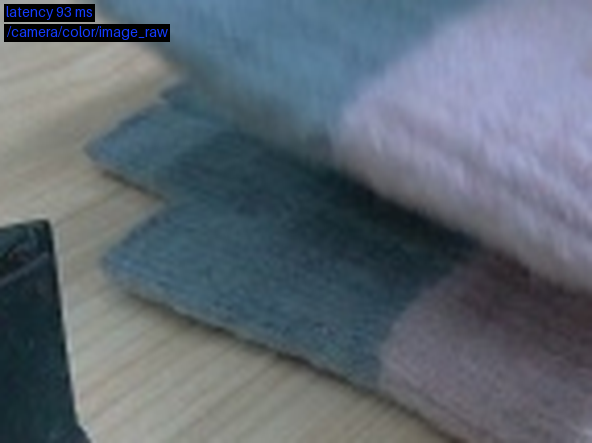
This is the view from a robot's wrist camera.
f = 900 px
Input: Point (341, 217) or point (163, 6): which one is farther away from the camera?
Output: point (341, 217)
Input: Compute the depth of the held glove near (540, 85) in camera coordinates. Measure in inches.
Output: around 4.8 in
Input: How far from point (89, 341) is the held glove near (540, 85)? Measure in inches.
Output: around 4.1 in
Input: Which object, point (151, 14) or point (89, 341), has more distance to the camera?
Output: point (89, 341)
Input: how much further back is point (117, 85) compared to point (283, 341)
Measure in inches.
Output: around 3.6 in
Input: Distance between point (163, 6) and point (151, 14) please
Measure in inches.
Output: around 0.1 in
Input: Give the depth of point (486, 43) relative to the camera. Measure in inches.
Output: around 5.1 in
